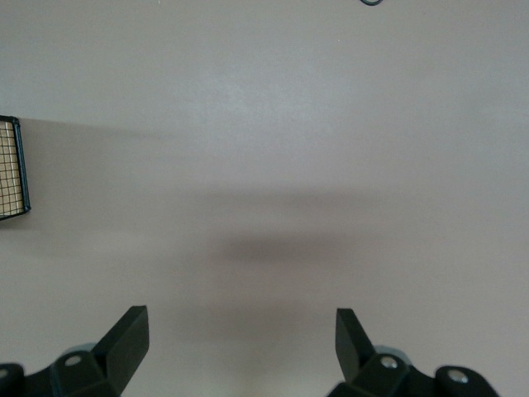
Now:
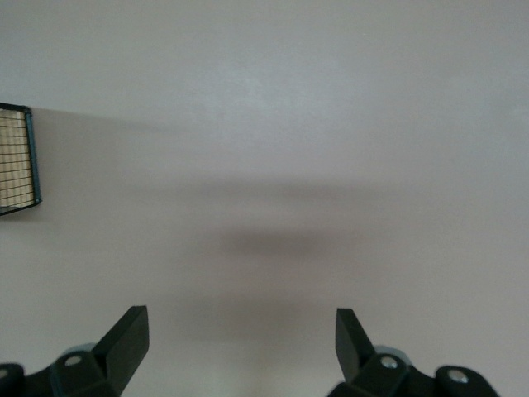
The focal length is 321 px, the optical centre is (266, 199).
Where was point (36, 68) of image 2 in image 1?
[24, 79]
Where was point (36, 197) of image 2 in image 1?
[25, 205]
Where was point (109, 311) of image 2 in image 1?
[100, 316]
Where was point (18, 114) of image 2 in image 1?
[6, 125]
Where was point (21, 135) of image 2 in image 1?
[10, 144]
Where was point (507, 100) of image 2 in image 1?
[476, 100]
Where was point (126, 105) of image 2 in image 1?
[112, 113]
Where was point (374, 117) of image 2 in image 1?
[352, 118]
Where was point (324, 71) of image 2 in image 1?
[302, 76]
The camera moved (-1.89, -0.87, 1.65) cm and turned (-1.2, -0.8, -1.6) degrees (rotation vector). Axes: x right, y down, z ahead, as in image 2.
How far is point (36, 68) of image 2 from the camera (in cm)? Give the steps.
In image 1: (24, 79)
Lens distortion: small
Without the rotation = (24, 79) rotated by (1.2, 0.8, 1.6) degrees = (33, 66)
Parallax in x = 33 - 36 = -3 px, too small to triangulate
Depth ~ 48.8 cm
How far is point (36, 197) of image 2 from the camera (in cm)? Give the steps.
In image 1: (25, 205)
Lens distortion: small
Without the rotation = (25, 205) rotated by (1.2, 0.8, 1.6) degrees = (32, 192)
Parallax in y = 192 - 197 = -5 px, too small to triangulate
Depth ~ 52.2 cm
